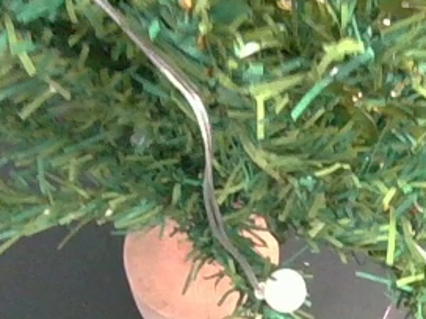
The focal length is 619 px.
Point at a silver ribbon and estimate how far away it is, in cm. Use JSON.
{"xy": [154, 55], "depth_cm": 13.9}
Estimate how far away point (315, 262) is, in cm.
43.4
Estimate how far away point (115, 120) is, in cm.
21.7
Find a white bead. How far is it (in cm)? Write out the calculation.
Position in the image: (281, 291)
Opposite edges: (269, 306), (300, 276)
Size in pixels = sqrt((300 - 269)^2 + (306 - 276)^2) = 43 px
True size: about 1.6 cm
Depth = focal length * true size / size in pixels = 619 * 1.6 / 43 = 23.0 cm
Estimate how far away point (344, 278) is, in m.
0.430
